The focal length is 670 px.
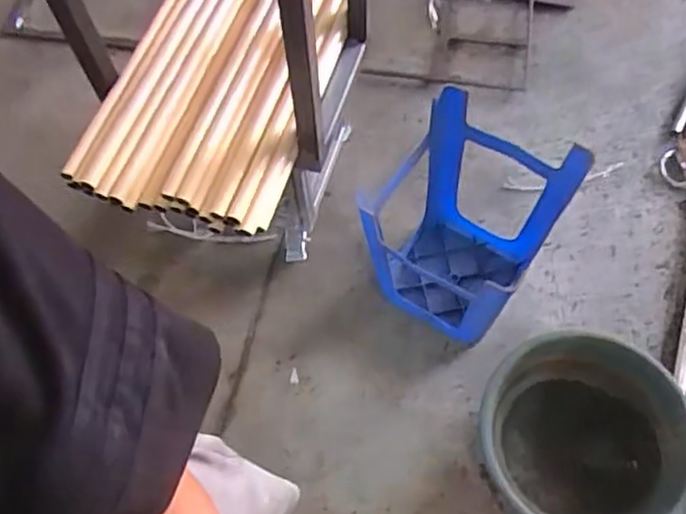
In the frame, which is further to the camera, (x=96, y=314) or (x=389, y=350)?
(x=389, y=350)

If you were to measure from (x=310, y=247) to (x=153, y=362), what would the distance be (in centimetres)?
134.3

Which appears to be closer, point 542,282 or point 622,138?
point 542,282

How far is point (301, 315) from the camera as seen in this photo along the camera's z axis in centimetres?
159.9

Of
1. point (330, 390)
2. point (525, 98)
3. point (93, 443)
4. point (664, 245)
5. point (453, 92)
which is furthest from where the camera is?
point (525, 98)

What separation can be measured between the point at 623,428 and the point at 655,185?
0.715m

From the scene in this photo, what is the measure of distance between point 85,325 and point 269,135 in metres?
1.042

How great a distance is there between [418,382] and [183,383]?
1188mm

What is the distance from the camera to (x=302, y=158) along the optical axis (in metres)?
1.255

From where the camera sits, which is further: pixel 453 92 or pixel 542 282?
pixel 542 282

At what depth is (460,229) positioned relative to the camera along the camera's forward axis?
1584 mm

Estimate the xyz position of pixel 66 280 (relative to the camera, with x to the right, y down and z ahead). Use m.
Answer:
(-0.108, 0.009, 0.265)

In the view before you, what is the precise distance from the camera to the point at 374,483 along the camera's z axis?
1431 millimetres

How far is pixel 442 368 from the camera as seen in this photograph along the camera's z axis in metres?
1.475

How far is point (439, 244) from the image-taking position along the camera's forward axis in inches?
65.01

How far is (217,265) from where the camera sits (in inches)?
66.21

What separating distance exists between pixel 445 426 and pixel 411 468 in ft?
0.379

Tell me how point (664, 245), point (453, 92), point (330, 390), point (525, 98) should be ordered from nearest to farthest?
point (453, 92) < point (330, 390) < point (664, 245) < point (525, 98)

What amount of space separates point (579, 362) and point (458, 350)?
25.8 centimetres

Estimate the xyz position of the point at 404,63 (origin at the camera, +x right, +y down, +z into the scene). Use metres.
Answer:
(0.190, -0.600, 2.051)

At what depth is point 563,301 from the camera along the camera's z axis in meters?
1.566

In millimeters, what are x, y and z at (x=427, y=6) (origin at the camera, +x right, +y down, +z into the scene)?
(271, -799, 2111)

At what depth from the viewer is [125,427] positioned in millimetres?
283
